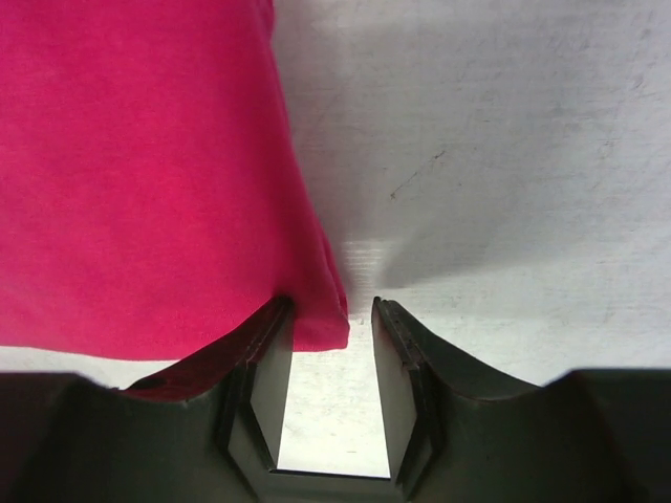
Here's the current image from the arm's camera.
The surface at (524, 204) is how far from the camera? Report lengths in cm. Round it. Number only. 12
The surface at (199, 59) is how far from the camera? Report lengths in cm. Round it. Number only. 9
The surface at (359, 356) is how far from the camera? Report lengths in cm. Round it. Number only. 20
